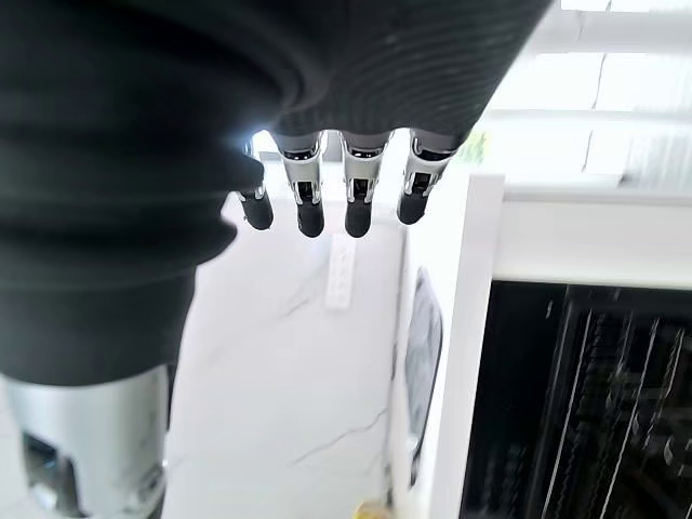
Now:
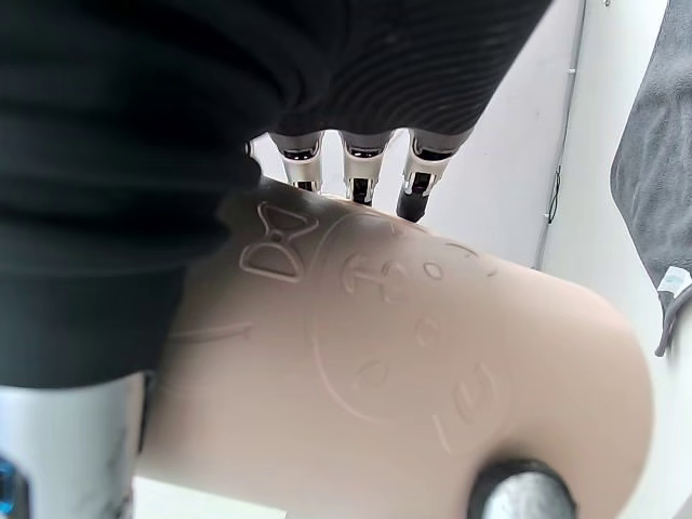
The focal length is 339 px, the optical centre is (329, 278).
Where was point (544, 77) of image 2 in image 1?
[386, 278]
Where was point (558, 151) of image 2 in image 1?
[397, 322]
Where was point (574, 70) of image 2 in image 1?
[402, 277]
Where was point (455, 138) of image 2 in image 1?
on the gripper
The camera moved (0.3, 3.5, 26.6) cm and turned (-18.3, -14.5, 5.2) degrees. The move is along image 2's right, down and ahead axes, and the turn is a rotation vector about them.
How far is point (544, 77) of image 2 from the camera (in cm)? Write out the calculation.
Match in image 1: (386, 278)
Lens distortion: small
With the camera's turn undone = (386, 278) rotated by (18.3, 14.5, -5.2) degrees = (482, 150)
Parallax in y = 150 - 77 = 73 px
Pixels from centre = 150 - 278 = -128 px
Depth = (focal length * move down - pixels from centre * move ahead) / parallax = (339 * 3.5 - (-128) * 26.6) / 73 = (1186.5 - (-3404.8)) / 73 = 4591.3 / 73 = 62.9 cm
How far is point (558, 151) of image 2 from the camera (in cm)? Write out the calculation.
Match in image 1: (397, 322)
Lens distortion: small
With the camera's turn undone = (397, 322) rotated by (18.3, 14.5, -5.2) degrees = (494, 200)
Parallax in x = 494 - 558 = -64 px
Pixels from centre = 494 - 329 = 165 px
Depth = (focal length * move right - pixels from centre * move ahead) / parallax = (339 * 0.3 - 165 * 26.6) / (-64) = (101.7 - 4389) / (-64) = -4287.3 / (-64) = 67.0 cm
